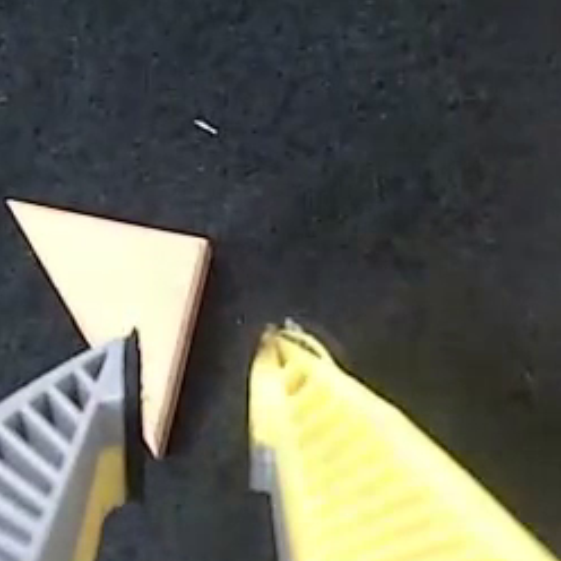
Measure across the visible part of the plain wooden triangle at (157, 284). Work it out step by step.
True size ≈ 2.4 cm
Opposite edges: (80, 330), (211, 254)
Apparent size = √((211 - 80)² + (330 - 254)²) = 151 px
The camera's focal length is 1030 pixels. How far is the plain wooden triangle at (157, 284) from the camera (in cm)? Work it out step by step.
Depth = focal length × true size / apparent size = 1030 × 2.4 / 151 = 16.4 cm
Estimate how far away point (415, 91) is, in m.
0.175
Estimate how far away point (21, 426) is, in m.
0.110
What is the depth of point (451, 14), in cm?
17.9
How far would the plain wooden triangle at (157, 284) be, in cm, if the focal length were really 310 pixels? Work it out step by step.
Depth = focal length × true size / apparent size = 310 × 2.4 / 151 = 4.9 cm
